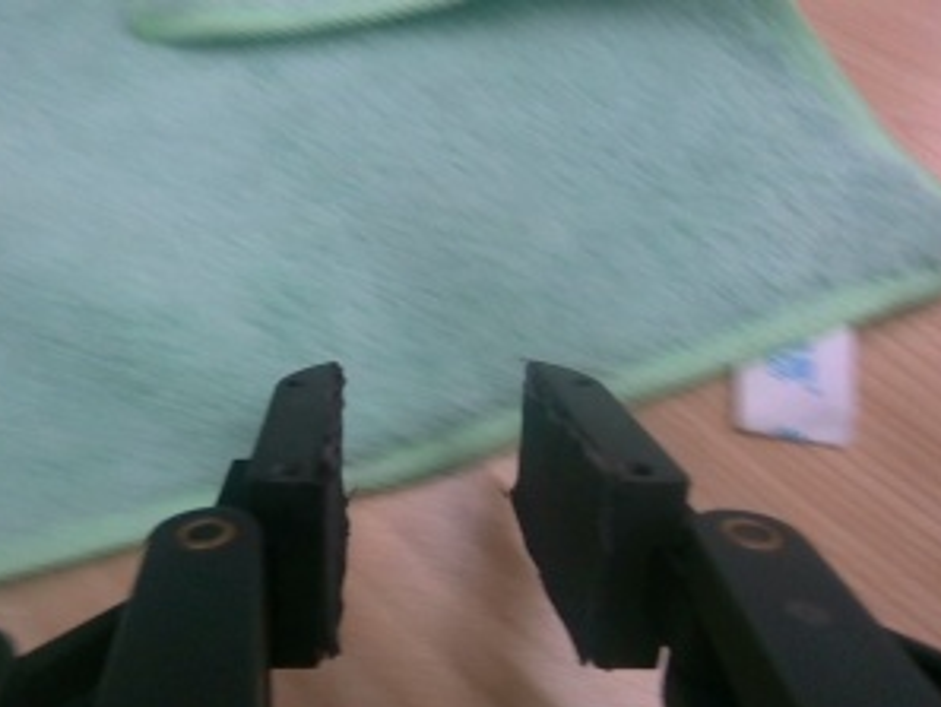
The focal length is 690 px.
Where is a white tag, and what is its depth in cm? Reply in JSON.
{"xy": [796, 385], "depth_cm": 13.5}
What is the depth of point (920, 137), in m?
0.16
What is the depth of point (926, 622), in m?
0.12
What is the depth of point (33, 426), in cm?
13.8
